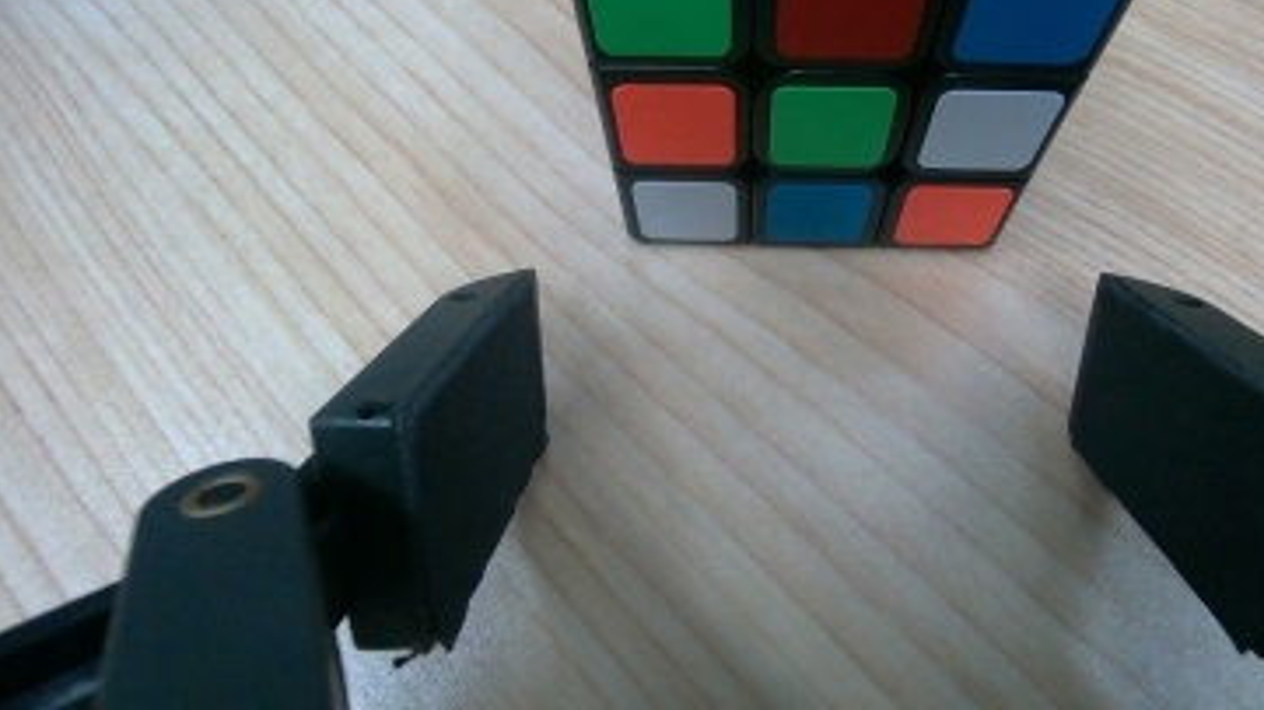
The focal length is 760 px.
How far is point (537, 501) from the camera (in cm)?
9.8
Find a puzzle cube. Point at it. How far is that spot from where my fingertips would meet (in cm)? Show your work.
Where the fingertips would meet: pixel (794, 334), depth ~ 11.2 cm
Puzzle cube: pixel (845, 22), depth ~ 7.0 cm
Forward = object depth - fingertip depth = 7.0 - 11.2 = -4.2 cm
Right of the fingertips ~ 0.1 cm
Down from the fingertips ~ -3.1 cm
Straight-line distance = sqrt(forward**2 + right**2 + down**2) = sqrt((-4.2)**2 + 0.1**2 + (-3.1)**2) = 5.2 cm
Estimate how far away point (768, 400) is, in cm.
10.5
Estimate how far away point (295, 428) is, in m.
0.10
